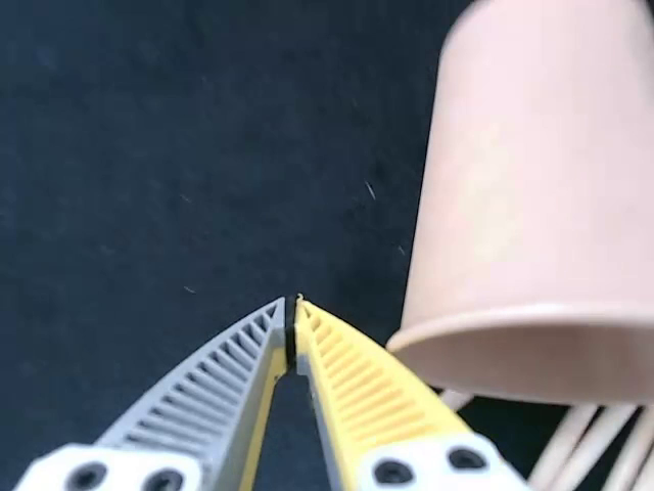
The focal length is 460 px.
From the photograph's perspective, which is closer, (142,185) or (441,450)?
(441,450)

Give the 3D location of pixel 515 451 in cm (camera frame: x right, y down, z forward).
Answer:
(6.0, 6.4, 14.0)

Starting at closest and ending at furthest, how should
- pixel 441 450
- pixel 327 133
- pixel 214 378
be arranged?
pixel 441 450, pixel 214 378, pixel 327 133

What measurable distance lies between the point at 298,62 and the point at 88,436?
151 millimetres

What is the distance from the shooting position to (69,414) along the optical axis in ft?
0.53

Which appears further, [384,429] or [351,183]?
[351,183]

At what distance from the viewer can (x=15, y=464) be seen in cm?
16.0

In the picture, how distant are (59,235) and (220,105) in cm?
7.7

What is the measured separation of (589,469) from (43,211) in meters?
0.20

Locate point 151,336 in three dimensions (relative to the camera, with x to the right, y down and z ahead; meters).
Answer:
(-0.057, 0.034, 0.162)

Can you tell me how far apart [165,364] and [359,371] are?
3.45 inches

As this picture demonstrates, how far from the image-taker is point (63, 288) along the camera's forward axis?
0.17 meters

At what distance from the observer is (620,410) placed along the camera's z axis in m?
0.14

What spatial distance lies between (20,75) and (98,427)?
0.14 metres

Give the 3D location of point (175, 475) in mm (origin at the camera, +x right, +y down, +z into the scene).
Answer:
(-21, 35, 70)

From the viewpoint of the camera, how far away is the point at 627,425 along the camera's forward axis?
0.14 m

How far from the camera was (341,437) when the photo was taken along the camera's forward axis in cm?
8.2

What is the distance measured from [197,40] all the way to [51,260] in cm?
10.0

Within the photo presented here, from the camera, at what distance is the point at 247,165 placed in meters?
0.17

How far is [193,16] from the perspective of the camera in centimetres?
18.4

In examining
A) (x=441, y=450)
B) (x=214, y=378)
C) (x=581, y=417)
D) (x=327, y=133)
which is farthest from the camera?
(x=327, y=133)

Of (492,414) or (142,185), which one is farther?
(142,185)

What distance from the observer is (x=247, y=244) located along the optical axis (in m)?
0.16
